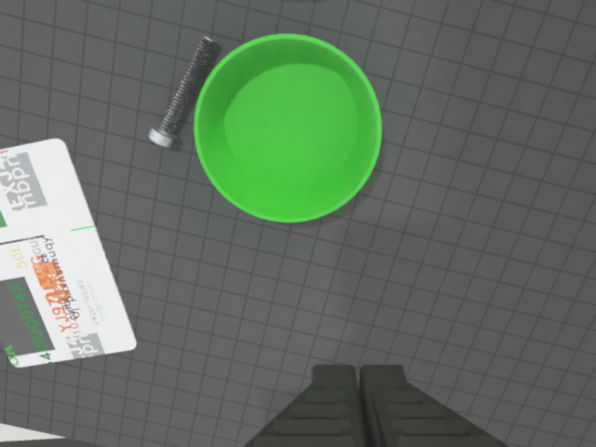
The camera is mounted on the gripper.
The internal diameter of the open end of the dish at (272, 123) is 5.3 cm.
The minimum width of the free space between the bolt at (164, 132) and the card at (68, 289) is 3.1 cm.
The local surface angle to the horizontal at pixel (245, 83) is 0 deg.
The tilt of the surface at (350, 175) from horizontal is 75 deg.
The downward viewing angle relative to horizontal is 70 deg.
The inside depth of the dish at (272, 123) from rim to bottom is 1.9 cm.
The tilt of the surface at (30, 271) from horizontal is 0 deg.
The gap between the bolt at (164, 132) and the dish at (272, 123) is 0.7 cm.
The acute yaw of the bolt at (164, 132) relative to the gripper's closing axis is 59 deg.
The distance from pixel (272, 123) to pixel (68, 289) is 10.2 cm.
